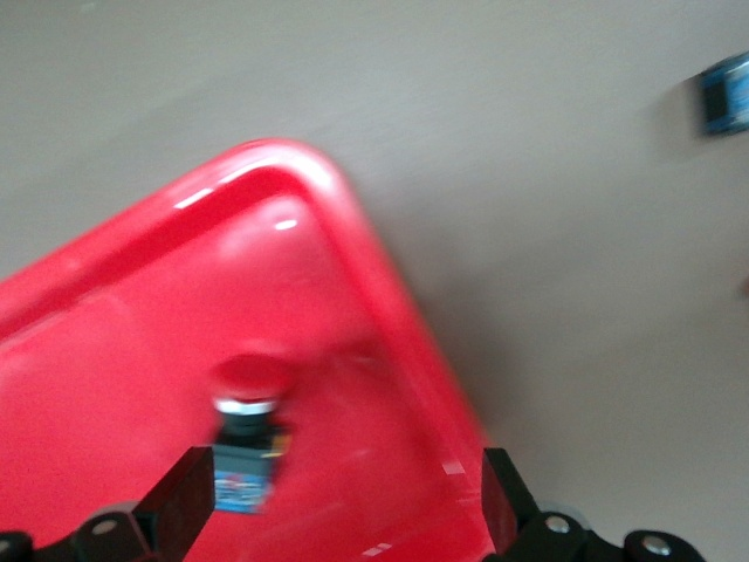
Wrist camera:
The hand-frame displacement from the fingertips to the red tray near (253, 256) is 2.2 inches to the left, 2.8 inches up and 3.4 inches forward.
